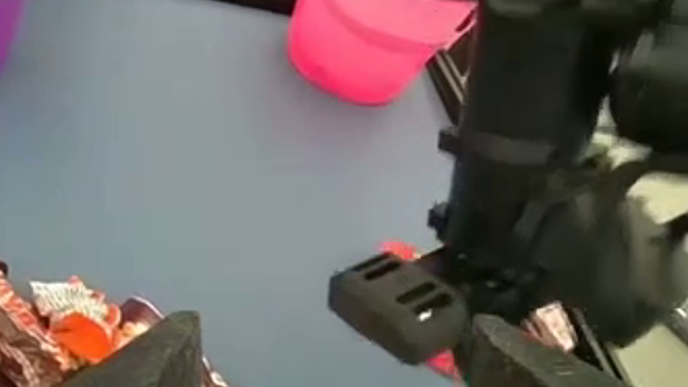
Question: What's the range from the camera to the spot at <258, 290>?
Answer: The spot at <258, 290> appears at a camera distance of 0.387 m.

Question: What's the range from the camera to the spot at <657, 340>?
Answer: The spot at <657, 340> appears at a camera distance of 1.957 m.

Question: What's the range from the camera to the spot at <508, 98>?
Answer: The spot at <508, 98> appears at a camera distance of 0.278 m.

